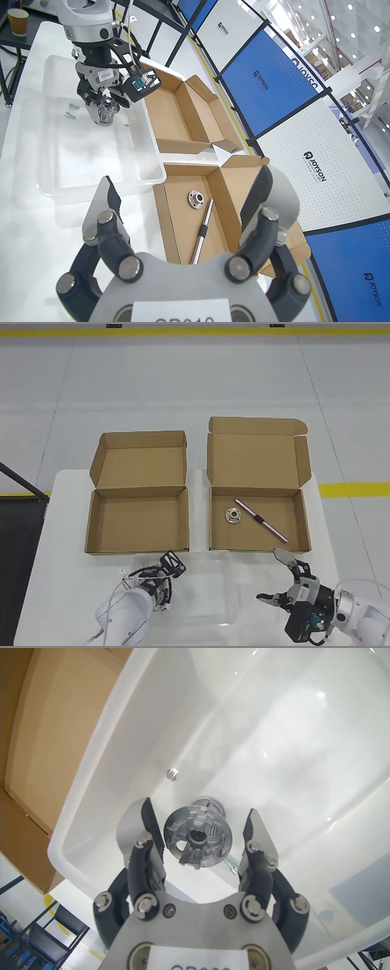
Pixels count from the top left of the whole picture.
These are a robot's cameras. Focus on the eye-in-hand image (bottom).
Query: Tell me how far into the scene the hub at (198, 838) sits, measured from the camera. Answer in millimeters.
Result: Around 126 millimeters.
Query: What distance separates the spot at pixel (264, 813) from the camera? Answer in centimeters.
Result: About 17.3 centimeters.
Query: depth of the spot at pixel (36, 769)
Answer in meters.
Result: 0.202 meters from the camera.
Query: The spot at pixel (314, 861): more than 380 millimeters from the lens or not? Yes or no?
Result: no
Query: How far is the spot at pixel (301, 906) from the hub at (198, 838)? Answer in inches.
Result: Around 3.1 inches, point to point.
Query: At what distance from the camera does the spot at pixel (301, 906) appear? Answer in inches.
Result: Close to 2.6 inches.
